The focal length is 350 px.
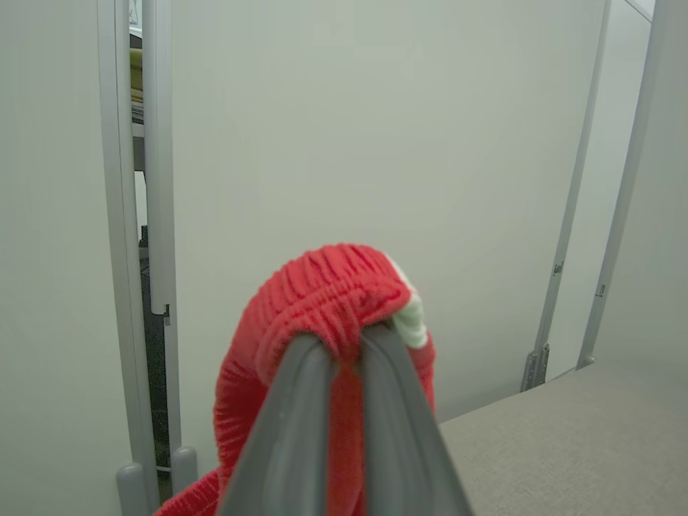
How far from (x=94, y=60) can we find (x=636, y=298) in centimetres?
118.8

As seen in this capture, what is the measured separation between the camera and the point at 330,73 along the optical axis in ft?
1.705

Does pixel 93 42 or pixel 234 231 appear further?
pixel 234 231

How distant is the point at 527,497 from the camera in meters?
0.389

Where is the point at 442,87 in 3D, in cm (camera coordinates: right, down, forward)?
(17.8, -31.0, 62.4)

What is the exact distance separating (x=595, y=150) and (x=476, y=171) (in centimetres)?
41.0

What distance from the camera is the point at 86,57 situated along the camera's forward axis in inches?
15.33

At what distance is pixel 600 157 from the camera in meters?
0.872

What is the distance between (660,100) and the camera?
0.765 meters

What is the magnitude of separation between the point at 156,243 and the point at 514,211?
2.502 ft

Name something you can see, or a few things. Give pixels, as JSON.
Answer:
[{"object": "red garment", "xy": [324, 287]}]

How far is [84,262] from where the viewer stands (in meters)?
0.443

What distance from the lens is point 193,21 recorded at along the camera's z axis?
0.421m

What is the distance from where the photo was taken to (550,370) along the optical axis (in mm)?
1072

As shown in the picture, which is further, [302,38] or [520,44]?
[520,44]

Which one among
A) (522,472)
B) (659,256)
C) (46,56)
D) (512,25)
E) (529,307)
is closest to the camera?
(46,56)

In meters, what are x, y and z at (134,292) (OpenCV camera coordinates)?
(-0.290, 0.048, 0.484)

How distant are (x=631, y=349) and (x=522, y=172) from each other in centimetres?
56.1
